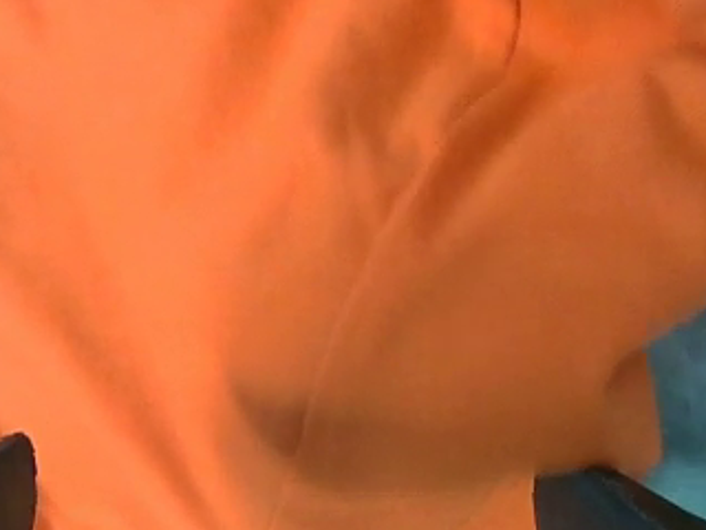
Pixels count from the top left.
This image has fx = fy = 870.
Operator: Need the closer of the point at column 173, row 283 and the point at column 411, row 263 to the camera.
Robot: point at column 411, row 263
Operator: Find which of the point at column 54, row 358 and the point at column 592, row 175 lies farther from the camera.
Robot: point at column 54, row 358
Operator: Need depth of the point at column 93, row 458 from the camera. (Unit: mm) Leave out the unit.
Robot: 196
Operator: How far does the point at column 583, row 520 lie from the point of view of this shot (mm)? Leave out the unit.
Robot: 120
